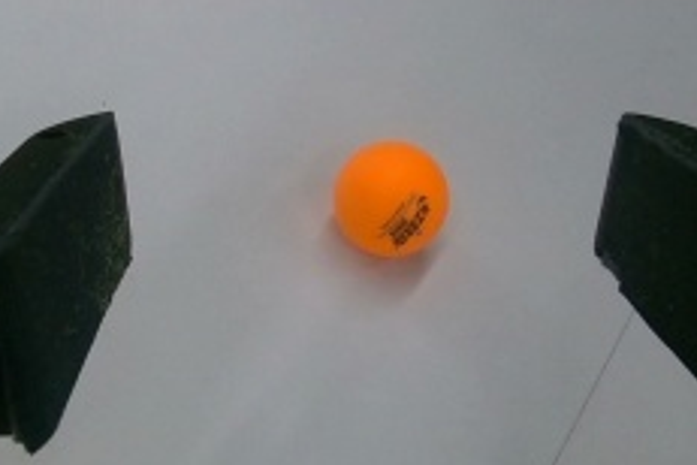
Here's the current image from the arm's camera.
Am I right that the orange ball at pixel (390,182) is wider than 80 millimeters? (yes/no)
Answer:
no
